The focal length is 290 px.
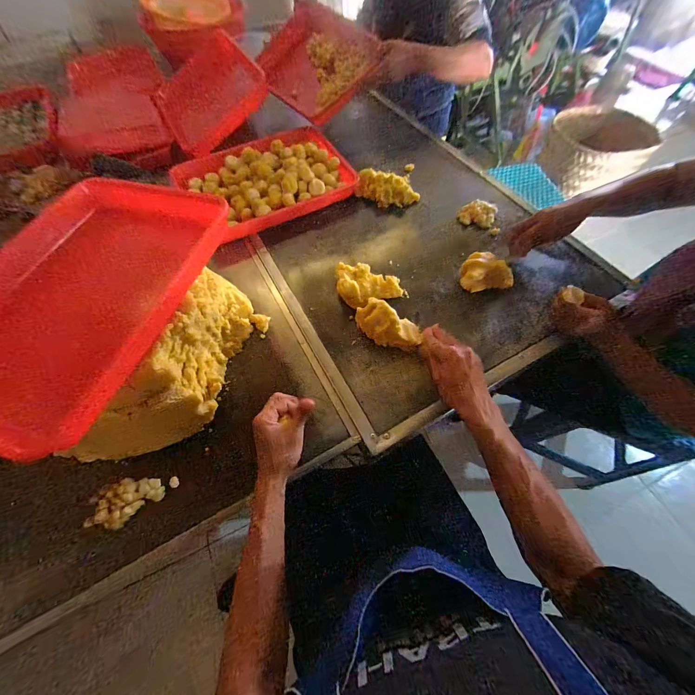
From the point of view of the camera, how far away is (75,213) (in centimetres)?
47.6

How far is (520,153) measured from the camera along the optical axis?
63.66 inches

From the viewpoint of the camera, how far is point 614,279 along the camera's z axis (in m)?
0.573

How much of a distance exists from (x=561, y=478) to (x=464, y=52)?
1.352m

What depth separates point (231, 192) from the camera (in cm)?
70.7

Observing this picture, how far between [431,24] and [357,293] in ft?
2.874

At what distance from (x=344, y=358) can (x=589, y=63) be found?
269.5 cm

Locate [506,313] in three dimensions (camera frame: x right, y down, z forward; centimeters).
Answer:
(29.7, -6.4, 54.4)

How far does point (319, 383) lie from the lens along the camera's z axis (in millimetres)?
511

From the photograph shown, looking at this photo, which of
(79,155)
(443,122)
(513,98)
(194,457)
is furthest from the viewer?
(513,98)

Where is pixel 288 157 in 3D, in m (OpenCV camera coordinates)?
(-0.146, -0.474, 0.727)

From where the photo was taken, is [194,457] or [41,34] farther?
[41,34]

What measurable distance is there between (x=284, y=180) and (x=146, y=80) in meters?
0.733

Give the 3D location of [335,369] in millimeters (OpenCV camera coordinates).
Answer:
(-22, 39, 517)

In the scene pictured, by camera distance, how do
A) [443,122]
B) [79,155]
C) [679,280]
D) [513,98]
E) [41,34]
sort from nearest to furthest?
[679,280]
[79,155]
[443,122]
[41,34]
[513,98]

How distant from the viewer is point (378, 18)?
893 mm

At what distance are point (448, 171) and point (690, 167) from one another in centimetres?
46.3

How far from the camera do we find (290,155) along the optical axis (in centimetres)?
72.9

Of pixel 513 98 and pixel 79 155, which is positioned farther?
pixel 513 98

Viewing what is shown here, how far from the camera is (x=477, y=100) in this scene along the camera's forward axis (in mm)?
1642

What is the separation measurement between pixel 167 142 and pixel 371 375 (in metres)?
0.846

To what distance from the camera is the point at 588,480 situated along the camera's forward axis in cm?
95.5

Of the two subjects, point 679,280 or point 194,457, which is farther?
point 679,280
